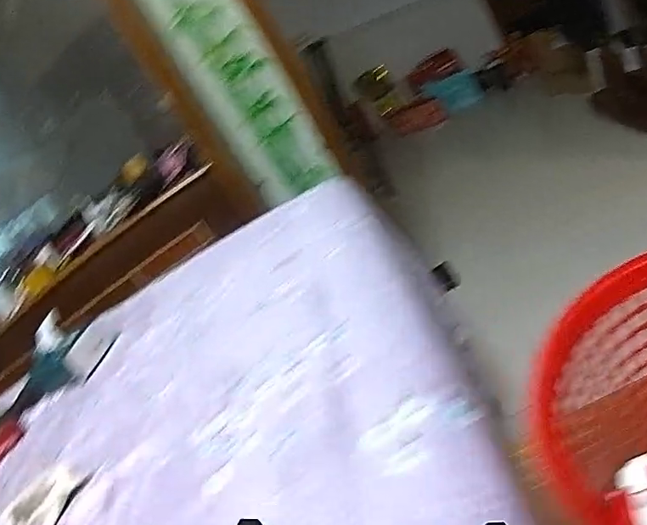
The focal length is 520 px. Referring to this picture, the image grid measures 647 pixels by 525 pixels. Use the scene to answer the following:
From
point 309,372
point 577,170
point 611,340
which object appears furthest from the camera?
point 577,170

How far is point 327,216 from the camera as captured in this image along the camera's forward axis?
2.286ft

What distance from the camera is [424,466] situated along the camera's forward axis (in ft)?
0.80

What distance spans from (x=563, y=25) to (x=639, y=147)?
1.08 metres

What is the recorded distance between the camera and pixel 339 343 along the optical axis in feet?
1.30

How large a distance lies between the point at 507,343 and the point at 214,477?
1.30 m

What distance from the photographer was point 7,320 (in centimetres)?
128.0

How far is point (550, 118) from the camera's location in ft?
9.91

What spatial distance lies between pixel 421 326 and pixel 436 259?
1804mm

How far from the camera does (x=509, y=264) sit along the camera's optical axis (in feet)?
6.04

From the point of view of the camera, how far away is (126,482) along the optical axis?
39.9cm

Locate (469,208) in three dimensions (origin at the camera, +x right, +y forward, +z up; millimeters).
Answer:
(675, 2405, 275)

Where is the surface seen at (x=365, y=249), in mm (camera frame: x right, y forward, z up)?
(43, 536, 13)

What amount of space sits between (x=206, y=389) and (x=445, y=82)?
13.597ft

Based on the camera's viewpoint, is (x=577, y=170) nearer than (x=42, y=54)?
Yes

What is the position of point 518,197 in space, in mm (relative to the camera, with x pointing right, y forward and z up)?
(874, 2277, 332)

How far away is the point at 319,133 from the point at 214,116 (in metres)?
0.27

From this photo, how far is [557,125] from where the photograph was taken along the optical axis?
2868 millimetres

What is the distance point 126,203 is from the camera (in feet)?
4.01

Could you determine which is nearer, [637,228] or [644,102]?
[637,228]

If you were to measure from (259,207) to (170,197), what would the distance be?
0.741 ft

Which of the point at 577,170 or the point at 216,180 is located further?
the point at 577,170

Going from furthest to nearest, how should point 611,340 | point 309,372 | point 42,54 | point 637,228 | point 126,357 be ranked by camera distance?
point 42,54 > point 637,228 > point 126,357 > point 309,372 > point 611,340
